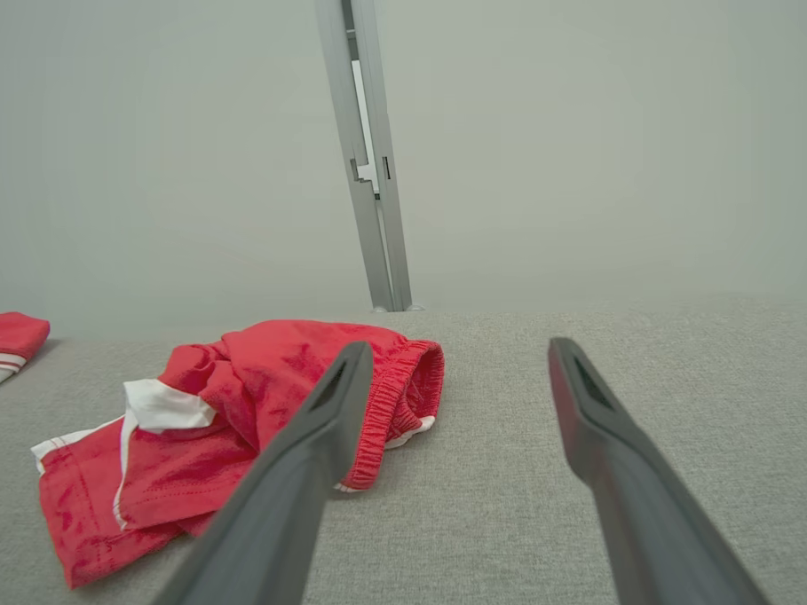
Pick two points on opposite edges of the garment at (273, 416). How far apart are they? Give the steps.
Physical span ≈ 28.0 cm
Endpoints: (40, 496), (443, 359)
Span in the image = √((443 − 40)² + (496 − 359)²) = 426 px
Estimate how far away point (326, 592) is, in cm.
21.1
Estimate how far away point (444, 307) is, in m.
0.814
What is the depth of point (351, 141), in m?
0.694
